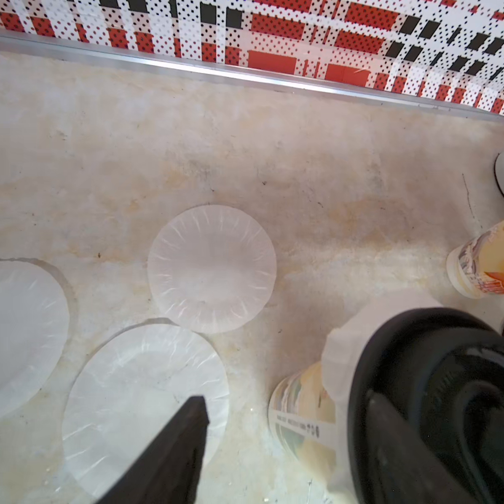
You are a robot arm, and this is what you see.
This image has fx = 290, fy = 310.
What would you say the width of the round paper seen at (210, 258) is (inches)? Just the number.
4.6

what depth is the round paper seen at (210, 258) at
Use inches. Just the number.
10.8

